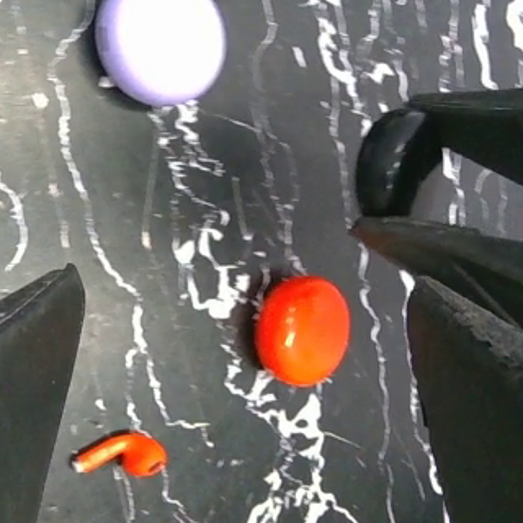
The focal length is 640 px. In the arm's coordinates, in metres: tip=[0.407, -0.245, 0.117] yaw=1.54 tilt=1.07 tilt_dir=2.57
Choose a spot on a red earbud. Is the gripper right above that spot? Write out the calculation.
Red earbud: pixel (121, 456)
Where the gripper would land: (49, 251)
Offset right in the picture ≈ 0.026 m
Offset up in the picture ≈ -0.078 m
Picture right, in the arm's axes = (cos(yaw), sin(yaw)) = (cos(1.54), sin(1.54)) = (0.031, 1.000)
Picture up, in the arm's axes = (-sin(yaw), cos(yaw)) = (-1.000, 0.031)
Move = offset right · picture right + offset up · picture up = 0.026 · (0.031, 1.000) + (-0.078) · (-1.000, 0.031) = (0.079, 0.024) m
Target = tip + move = (0.407, -0.245) + (0.079, 0.024) = (0.486, -0.221) m
Distance to move = √(0.079² + 0.024²) = 0.083 m
Lined up (within 0.02 m)? 0.083 ≥ 0.02, so no
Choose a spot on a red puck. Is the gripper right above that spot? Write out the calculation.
Red puck: pixel (303, 329)
Where the gripper would land: (49, 251)
Offset right in the picture ≈ 0.106 m
Offset up in the picture ≈ -0.039 m
Picture right, in the arm's axes = (cos(yaw), sin(yaw)) = (cos(1.54), sin(1.54)) = (0.031, 1.000)
Picture up, in the arm's axes = (-sin(yaw), cos(yaw)) = (-1.000, 0.031)
Move = offset right · picture right + offset up · picture up = 0.106 · (0.031, 1.000) + (-0.039) · (-1.000, 0.031) = (0.042, 0.105) m
Target = tip + move = (0.407, -0.245) + (0.042, 0.105) = (0.449, -0.140) m
Distance to move = √(0.042² + 0.105²) = 0.113 m
Lined up (within 0.02 m)? 0.113 ≥ 0.02, so no
